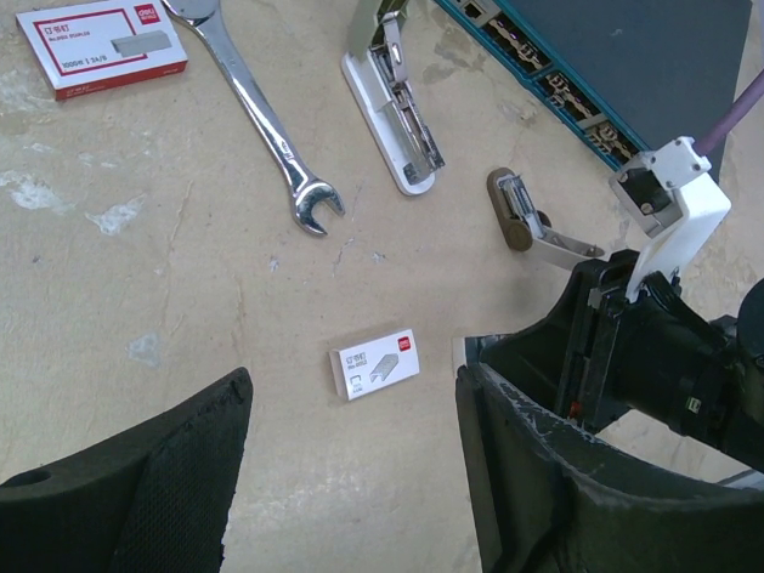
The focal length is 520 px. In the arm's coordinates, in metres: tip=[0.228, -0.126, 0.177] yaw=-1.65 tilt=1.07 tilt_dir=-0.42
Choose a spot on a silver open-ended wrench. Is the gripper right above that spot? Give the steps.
Silver open-ended wrench: at (256, 106)
Where the gripper would land: (218, 367)
Offset right in the image ≈ 0.012 m
Offset up in the image ≈ 0.153 m
Image right, in the arm's axes = (cos(yaw), sin(yaw)) = (cos(-1.65), sin(-1.65)) = (-0.079, -0.997)
Image up, in the arm's axes = (-sin(yaw), cos(yaw)) = (0.997, -0.079)
Move = offset right × image right + offset up × image up = 0.012 × (-0.079, -0.997) + 0.153 × (0.997, -0.079) = (0.152, -0.024) m
Goal = tip + move = (0.228, -0.126) + (0.152, -0.024) = (0.380, -0.150) m
Distance to move = √(0.152² + (-0.024)²) = 0.154 m
Lined up (within 0.02 m)? 0.154 ≥ 0.02, so no
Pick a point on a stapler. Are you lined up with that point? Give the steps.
Stapler: at (392, 100)
Where the gripper would land: (218, 367)
Offset right in the image ≈ 0.093 m
Offset up in the image ≈ 0.170 m
Image right, in the arm's axes = (cos(yaw), sin(yaw)) = (cos(-1.65), sin(-1.65)) = (-0.079, -0.997)
Image up, in the arm's axes = (-sin(yaw), cos(yaw)) = (0.997, -0.079)
Move = offset right × image right + offset up × image up = 0.093 × (-0.079, -0.997) + 0.170 × (0.997, -0.079) = (0.162, -0.106) m
Goal = tip + move = (0.228, -0.126) + (0.162, -0.106) = (0.390, -0.232) m
Distance to move = √(0.162² + (-0.106)²) = 0.194 m
Lined up (within 0.02 m)? 0.194 ≥ 0.02, so no
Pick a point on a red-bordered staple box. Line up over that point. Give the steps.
Red-bordered staple box: at (101, 41)
Where the gripper would land: (218, 367)
Offset right in the image ≈ -0.071 m
Offset up in the image ≈ 0.162 m
Image right, in the arm's axes = (cos(yaw), sin(yaw)) = (cos(-1.65), sin(-1.65)) = (-0.079, -0.997)
Image up, in the arm's axes = (-sin(yaw), cos(yaw)) = (0.997, -0.079)
Move = offset right × image right + offset up × image up = -0.071 × (-0.079, -0.997) + 0.162 × (0.997, -0.079) = (0.167, 0.058) m
Goal = tip + move = (0.228, -0.126) + (0.167, 0.058) = (0.395, -0.068) m
Distance to move = √(0.167² + 0.058²) = 0.177 m
Already lined up (within 0.02 m)? 0.177 ≥ 0.02, so no
